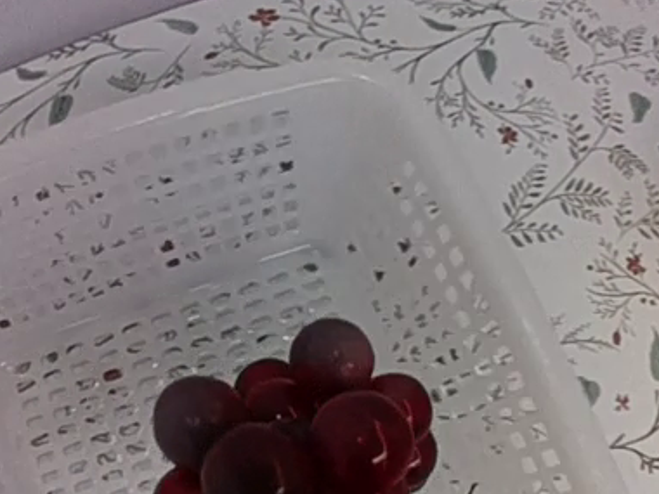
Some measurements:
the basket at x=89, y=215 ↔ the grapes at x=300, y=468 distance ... 18 cm.
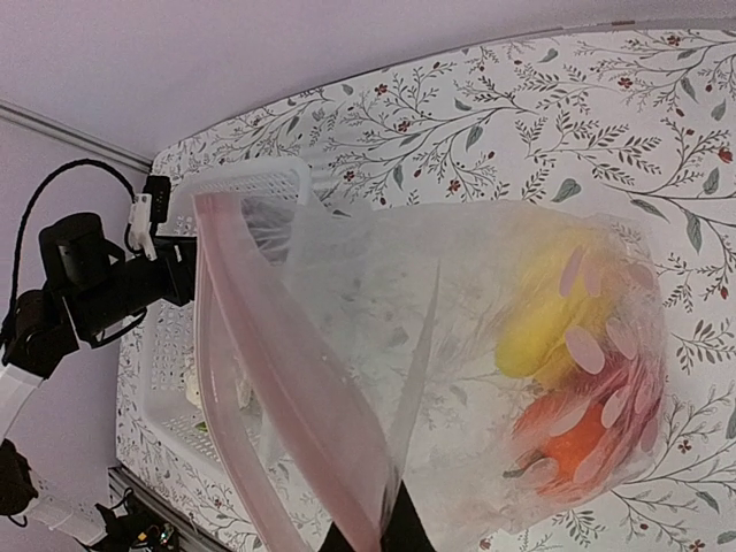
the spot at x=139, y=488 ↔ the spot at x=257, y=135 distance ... 72 cm.
